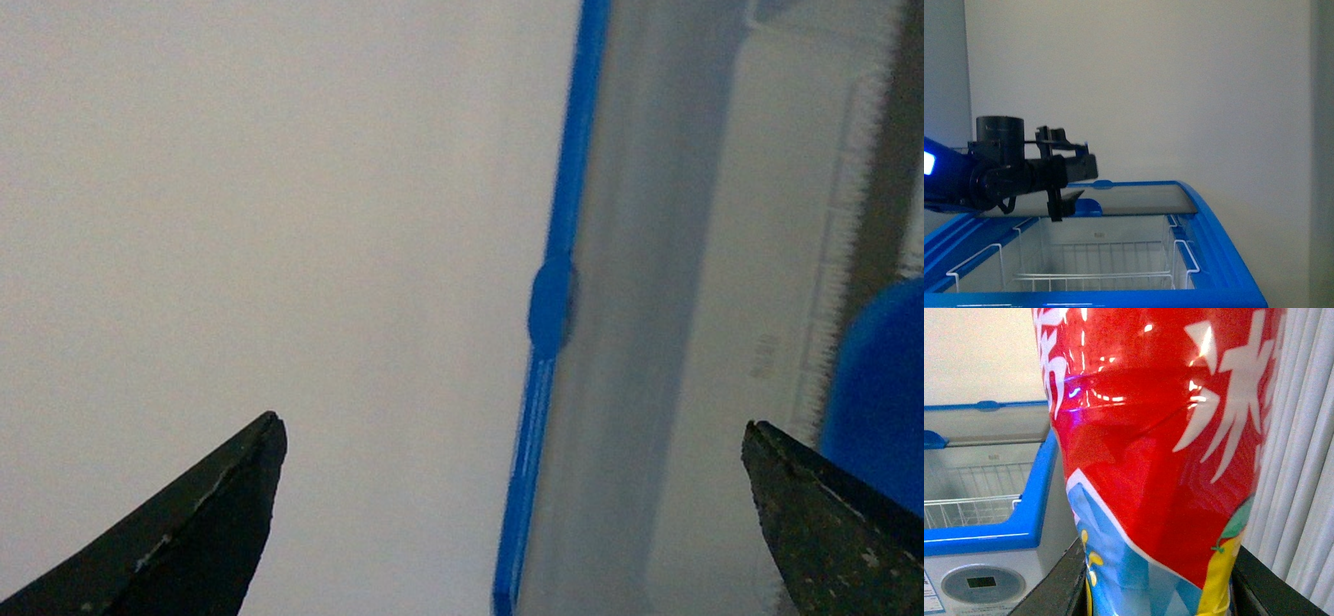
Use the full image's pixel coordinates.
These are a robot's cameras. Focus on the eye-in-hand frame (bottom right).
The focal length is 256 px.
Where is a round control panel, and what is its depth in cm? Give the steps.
Location: (981, 582)
Edges: (941, 584), (1024, 584)
Size in pixels = 1024 - 941 = 83 px
Actual size ≈ 11.8 cm
Depth = focal length × actual size / size in pixels = 256 × 11.8 / 83 = 36.4 cm
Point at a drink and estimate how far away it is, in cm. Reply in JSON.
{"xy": [1162, 449], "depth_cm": 5.5}
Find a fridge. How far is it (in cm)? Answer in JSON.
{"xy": [987, 526], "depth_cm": 36.2}
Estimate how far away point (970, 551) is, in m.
0.350
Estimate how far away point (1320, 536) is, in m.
0.378
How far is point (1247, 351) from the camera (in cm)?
5.3
